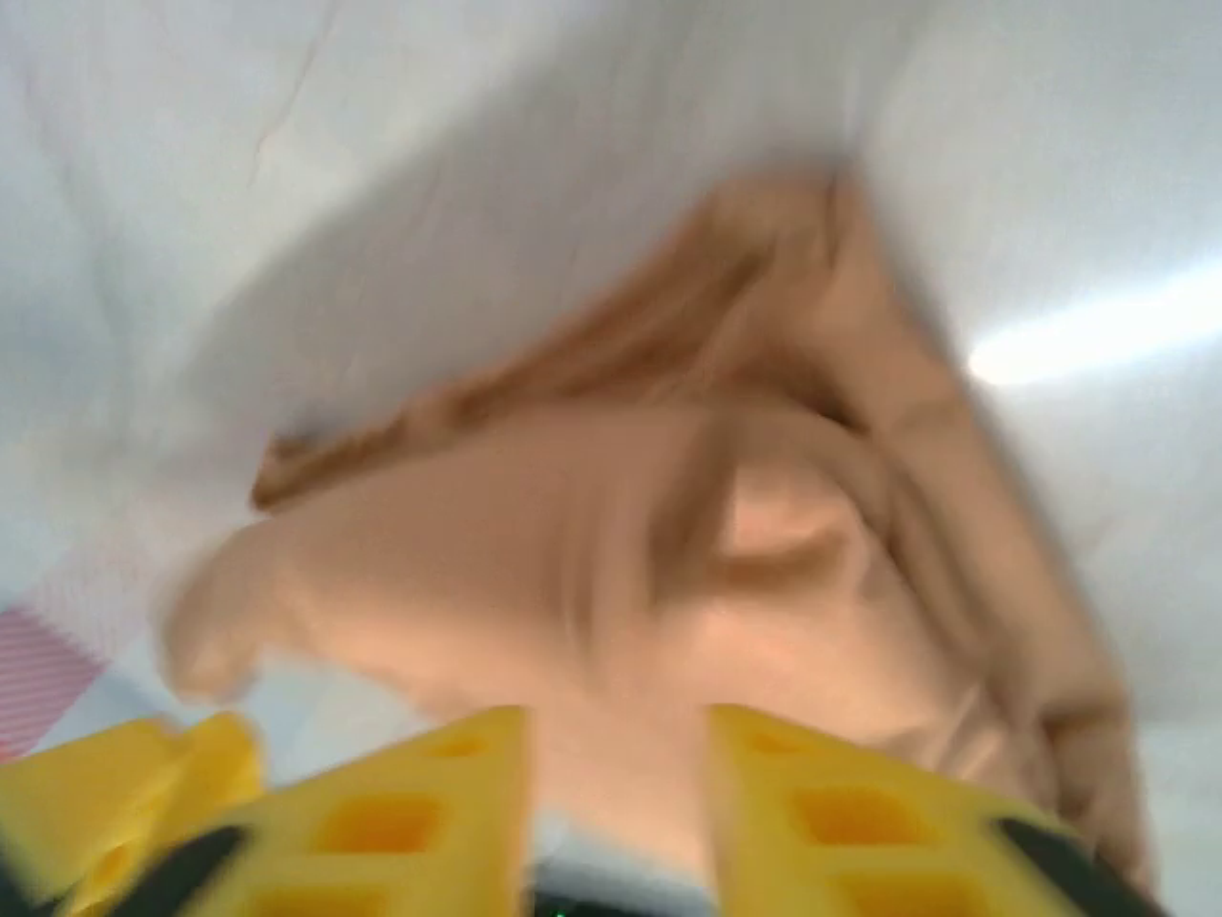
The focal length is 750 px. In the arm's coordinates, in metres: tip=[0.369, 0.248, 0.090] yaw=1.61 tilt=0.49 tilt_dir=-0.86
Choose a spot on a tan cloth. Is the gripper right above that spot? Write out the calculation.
Tan cloth: pixel (732, 491)
Spot straight below the gripper: (737, 452)
Gap right in the picture ≈ 0.001 m
Gap up in the picture ≈ -0.006 m
Picture right, in the arm's axes = (cos(yaw), sin(yaw)) = (cos(1.61), sin(1.61)) = (-0.039, 0.999)
Picture up, in the arm's axes = (-sin(yaw), cos(yaw)) = (-0.999, -0.039)
Move = gap right × picture right + gap up × picture up = 0.001 × (-0.039, 0.999) + (-0.006) × (-0.999, -0.039) = (0.006, 0.001) m
New position = tip + move = (0.369, 0.248) + (0.006, 0.001) = (0.375, 0.249) m
Distance to move = √(0.006² + 0.001²) = 0.006 m
Lined up (within 0.02 m)? 0.006 < 0.02, so yes
